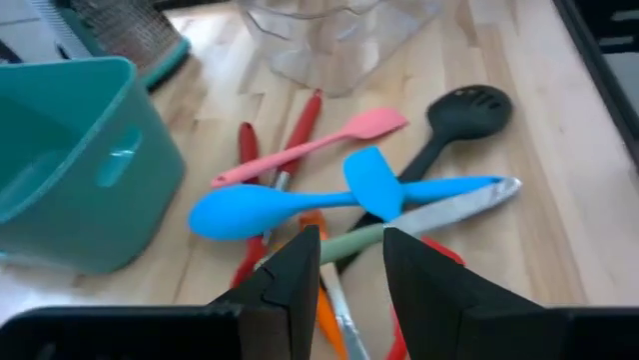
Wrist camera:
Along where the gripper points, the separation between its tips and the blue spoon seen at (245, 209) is 149 millimeters.
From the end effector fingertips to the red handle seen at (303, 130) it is 262 millimeters.
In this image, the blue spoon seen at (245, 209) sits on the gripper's left.
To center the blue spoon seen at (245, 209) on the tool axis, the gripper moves 75 millimeters to the left and 57 millimeters down.
